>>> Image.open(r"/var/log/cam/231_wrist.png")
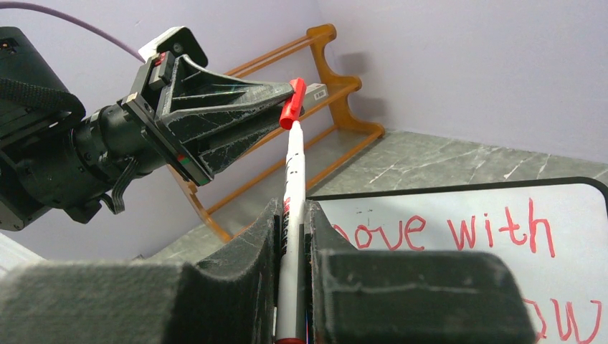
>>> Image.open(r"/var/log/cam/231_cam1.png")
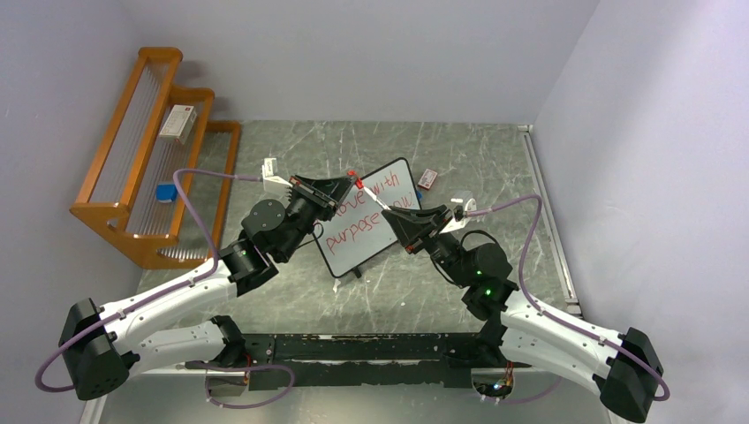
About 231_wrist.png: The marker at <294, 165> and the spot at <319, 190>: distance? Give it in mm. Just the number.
563
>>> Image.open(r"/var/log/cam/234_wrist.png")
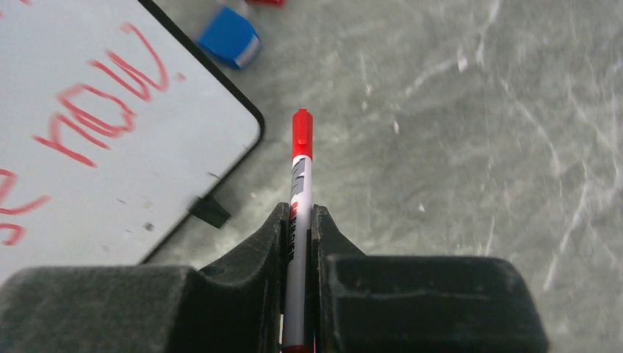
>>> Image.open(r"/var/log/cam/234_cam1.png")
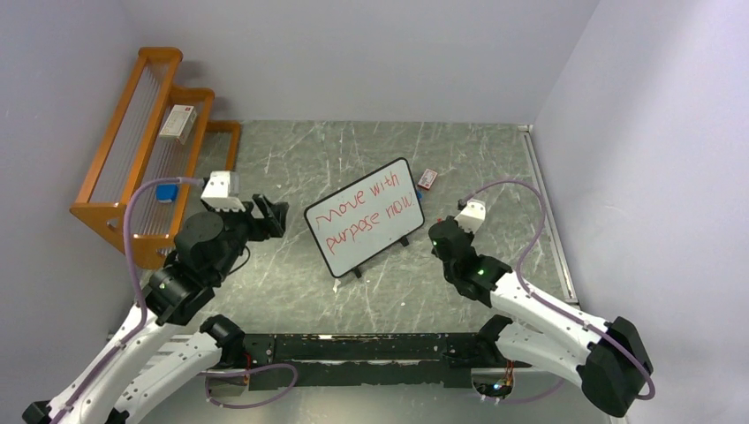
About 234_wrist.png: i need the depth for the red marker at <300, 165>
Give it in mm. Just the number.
162
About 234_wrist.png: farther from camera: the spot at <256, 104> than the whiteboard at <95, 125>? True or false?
true
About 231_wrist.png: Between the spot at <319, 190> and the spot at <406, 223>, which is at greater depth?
spot at <319, 190>
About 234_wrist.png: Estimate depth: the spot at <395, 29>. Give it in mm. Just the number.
274
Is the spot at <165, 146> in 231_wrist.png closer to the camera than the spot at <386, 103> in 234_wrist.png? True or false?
true
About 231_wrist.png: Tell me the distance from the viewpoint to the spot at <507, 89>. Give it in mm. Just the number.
578
